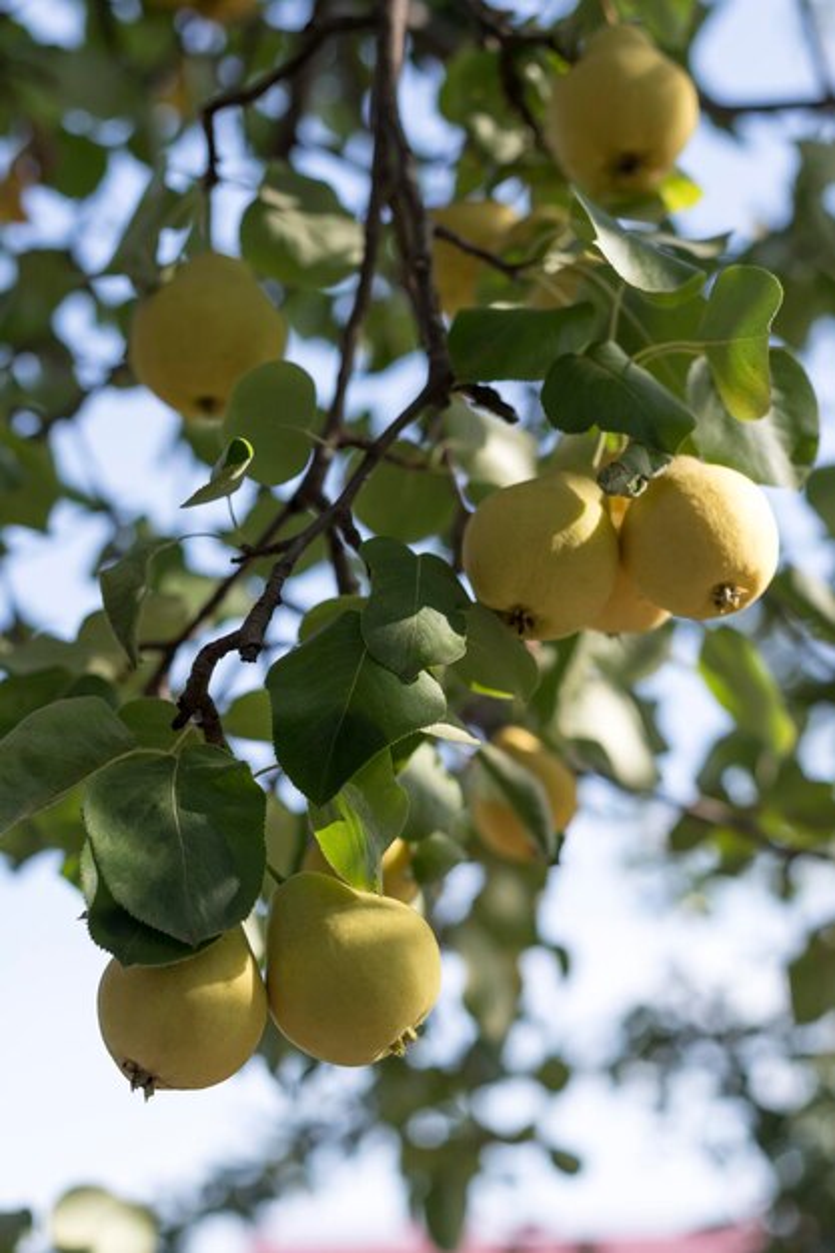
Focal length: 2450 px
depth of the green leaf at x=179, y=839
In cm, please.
79.5 centimeters

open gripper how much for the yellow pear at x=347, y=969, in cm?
6.0 centimeters

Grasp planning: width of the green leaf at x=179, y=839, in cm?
5.8 centimeters

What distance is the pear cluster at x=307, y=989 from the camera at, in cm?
81.3 centimeters

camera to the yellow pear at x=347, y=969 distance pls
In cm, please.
81.1 centimeters

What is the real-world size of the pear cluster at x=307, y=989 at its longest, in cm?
11.3 centimeters

